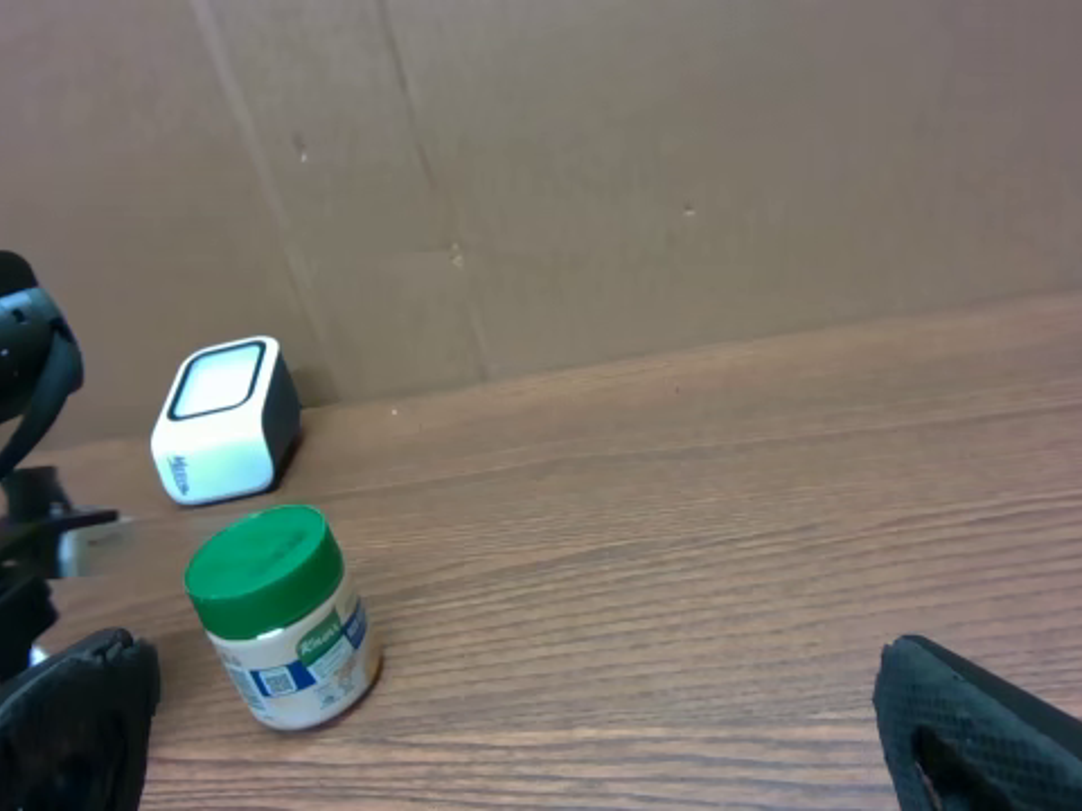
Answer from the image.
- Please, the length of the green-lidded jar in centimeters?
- 10.0 cm
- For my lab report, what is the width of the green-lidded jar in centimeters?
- 6.3 cm
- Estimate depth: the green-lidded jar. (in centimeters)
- 30.3 cm
